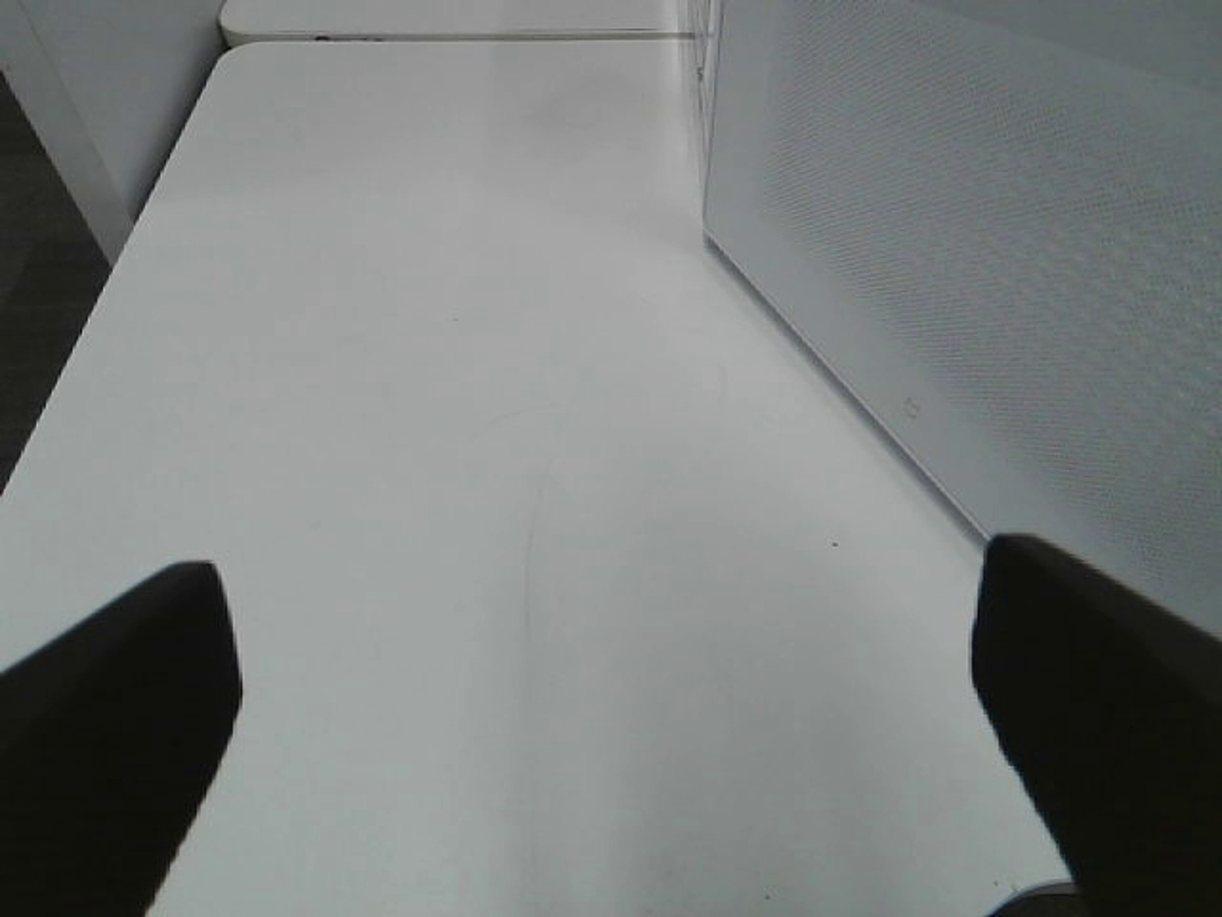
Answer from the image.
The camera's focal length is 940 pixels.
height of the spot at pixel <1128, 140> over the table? roughly 0.195 m
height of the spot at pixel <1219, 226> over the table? roughly 0.190 m
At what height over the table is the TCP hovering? roughly 0.247 m
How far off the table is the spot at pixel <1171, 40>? roughly 0.226 m
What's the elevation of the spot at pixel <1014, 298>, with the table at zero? roughly 0.123 m
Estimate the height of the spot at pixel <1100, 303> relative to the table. roughly 0.145 m
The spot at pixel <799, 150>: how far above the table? roughly 0.105 m
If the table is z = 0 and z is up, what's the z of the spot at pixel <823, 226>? roughly 0.080 m
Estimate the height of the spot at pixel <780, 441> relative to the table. roughly 0.000 m
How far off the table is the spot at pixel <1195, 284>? roughly 0.172 m
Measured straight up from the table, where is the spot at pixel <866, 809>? roughly 0.000 m
